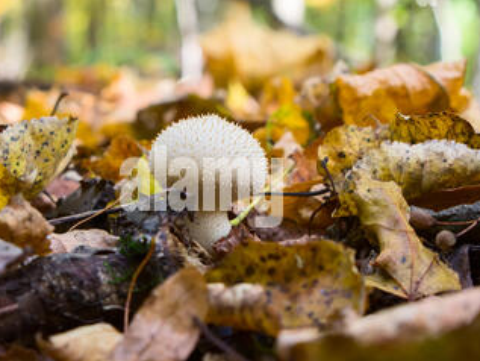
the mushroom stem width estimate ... 1.5 centimeters
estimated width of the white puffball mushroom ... 4.2 centimeters
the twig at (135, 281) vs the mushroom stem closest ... the twig
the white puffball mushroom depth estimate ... 27.6 centimeters
